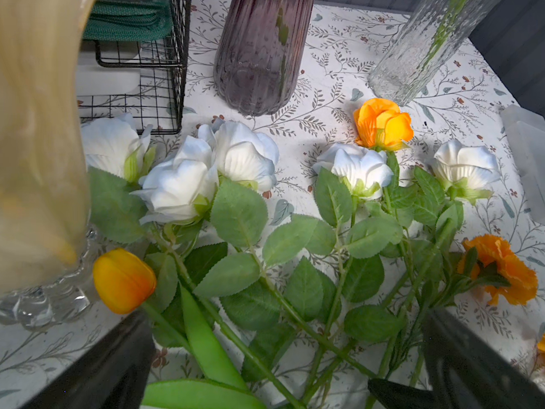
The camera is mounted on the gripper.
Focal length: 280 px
Question: narrower than 0.75 inches, the orange bud near column 123, row 274? Write 1 for yes and 0 for no.
Answer: 0

Question: How far is the orange bud near column 123, row 274 from where the picture was taken in inches? Digits only.
Answer: 7.9

